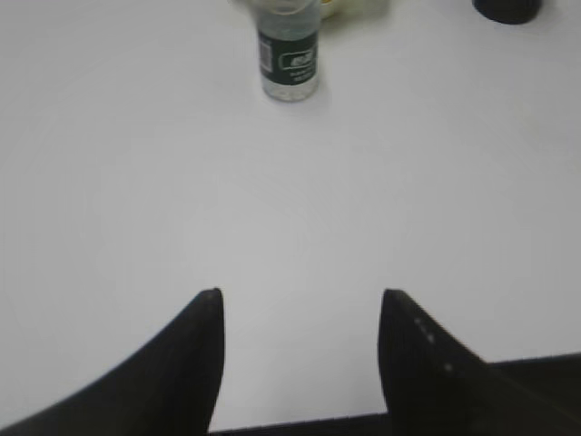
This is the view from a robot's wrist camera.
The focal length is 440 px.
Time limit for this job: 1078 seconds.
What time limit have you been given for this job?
The time limit for this job is 1078 seconds.
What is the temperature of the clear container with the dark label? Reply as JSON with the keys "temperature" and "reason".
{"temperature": null, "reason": "A photo can't show how warm or cold the container is."}
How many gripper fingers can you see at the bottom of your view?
Two fingers.
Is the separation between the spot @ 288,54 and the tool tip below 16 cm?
no
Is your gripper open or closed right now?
It's open.
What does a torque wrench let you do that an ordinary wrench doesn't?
A torque wrench lets you tighten a bolt or nut to a specific, measured torque.
